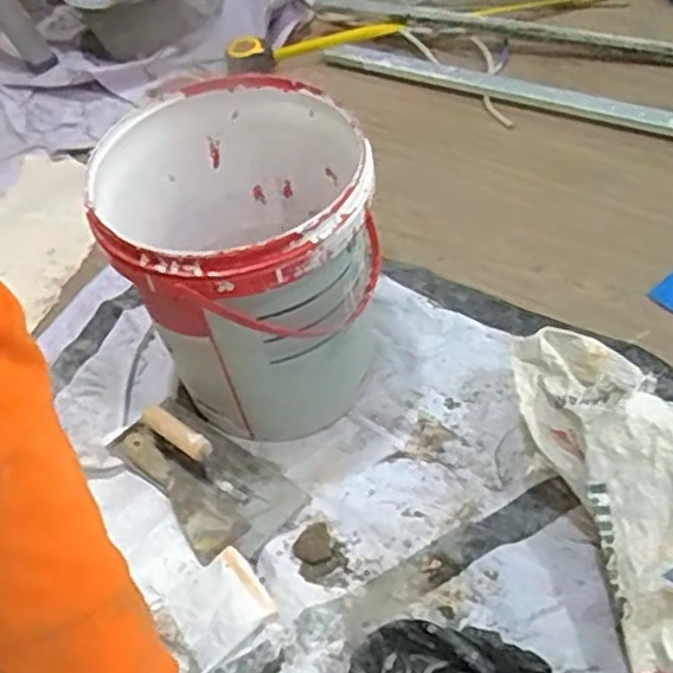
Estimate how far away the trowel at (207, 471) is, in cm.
99.1
